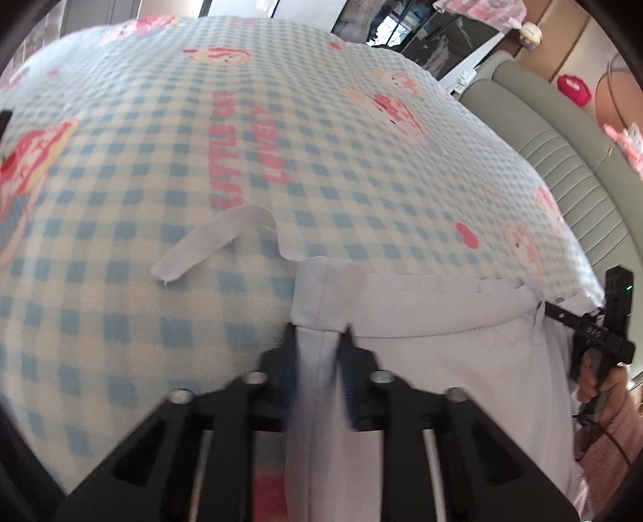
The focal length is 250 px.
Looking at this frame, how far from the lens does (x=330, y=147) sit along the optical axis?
23.1 cm

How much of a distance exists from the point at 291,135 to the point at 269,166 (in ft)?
0.193

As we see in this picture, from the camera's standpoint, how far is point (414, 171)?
0.283m

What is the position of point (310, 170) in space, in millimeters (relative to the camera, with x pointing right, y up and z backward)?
(-4, 83, -201)

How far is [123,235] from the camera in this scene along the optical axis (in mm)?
108

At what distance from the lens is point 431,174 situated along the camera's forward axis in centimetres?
30.2

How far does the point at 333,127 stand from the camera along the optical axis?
0.255 metres

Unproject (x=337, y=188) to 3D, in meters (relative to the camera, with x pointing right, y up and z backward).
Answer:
(0.019, 0.066, -0.202)

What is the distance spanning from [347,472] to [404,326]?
9.2cm

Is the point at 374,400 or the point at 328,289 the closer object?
the point at 374,400

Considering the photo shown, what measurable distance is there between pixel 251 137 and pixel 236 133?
0.015 meters

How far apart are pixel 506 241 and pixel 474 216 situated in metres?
0.099

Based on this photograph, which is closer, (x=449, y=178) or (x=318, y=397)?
(x=318, y=397)

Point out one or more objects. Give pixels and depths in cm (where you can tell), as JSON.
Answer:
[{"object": "white garment", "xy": [442, 353], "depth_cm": 14.2}, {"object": "padded headboard", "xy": [563, 152]}, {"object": "loose white drawstring", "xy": [212, 245], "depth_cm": 12.6}]

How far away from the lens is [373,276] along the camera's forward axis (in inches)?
6.15

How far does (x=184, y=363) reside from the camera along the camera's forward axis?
0.091 metres

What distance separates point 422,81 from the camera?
0.585 metres

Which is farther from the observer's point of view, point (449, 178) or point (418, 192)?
point (449, 178)
